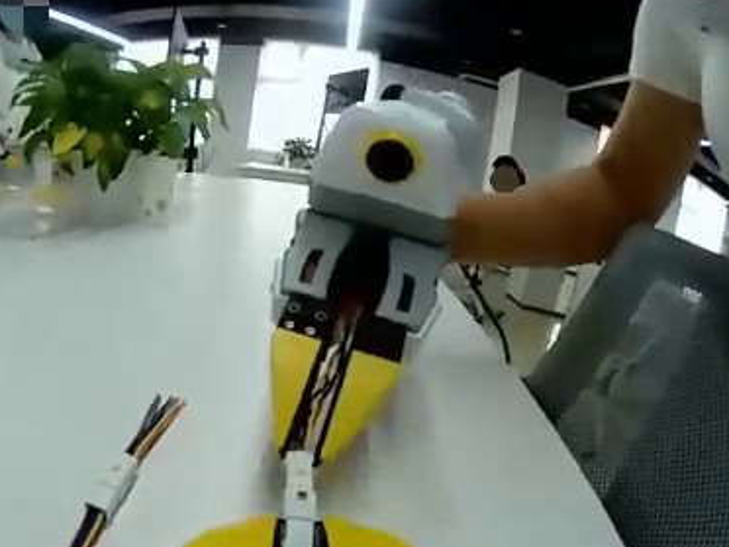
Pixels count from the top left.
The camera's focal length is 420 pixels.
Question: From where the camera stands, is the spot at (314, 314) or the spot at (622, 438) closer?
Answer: the spot at (314, 314)

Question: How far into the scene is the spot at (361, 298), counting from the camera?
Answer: 20.7 centimetres

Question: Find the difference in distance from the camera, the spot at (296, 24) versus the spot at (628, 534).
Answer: 447.7 centimetres

